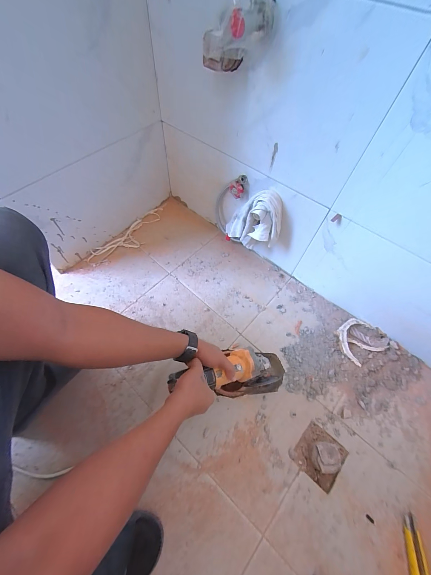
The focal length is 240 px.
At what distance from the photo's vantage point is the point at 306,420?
1.948ft

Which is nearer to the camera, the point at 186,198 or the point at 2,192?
the point at 2,192

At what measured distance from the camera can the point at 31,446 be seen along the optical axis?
0.540 metres

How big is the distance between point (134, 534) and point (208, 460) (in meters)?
0.178

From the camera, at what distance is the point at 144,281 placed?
774 millimetres

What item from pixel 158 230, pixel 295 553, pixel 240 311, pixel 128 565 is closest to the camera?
pixel 128 565

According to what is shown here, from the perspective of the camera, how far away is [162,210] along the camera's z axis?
95.9 centimetres

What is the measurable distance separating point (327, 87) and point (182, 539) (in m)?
0.895

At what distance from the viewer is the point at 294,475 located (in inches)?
21.19

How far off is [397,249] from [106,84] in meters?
0.836

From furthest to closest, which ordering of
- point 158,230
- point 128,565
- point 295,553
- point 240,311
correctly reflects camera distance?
1. point 158,230
2. point 240,311
3. point 295,553
4. point 128,565

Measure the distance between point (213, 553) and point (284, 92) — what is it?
932 millimetres

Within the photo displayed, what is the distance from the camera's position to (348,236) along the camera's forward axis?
0.573m

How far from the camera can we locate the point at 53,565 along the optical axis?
202 mm

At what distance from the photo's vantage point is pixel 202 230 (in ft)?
2.962

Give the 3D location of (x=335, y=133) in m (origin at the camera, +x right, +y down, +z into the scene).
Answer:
(0.231, -0.296, 0.459)

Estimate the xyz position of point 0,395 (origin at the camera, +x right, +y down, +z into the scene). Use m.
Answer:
(-0.286, 0.143, 0.317)

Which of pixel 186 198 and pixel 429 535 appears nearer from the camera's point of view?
pixel 429 535

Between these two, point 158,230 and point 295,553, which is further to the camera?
point 158,230

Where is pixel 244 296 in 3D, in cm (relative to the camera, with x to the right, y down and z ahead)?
(9.2, 2.7, 75.7)

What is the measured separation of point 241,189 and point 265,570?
852 millimetres

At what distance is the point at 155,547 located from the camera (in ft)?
1.454

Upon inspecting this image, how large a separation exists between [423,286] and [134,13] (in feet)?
2.937
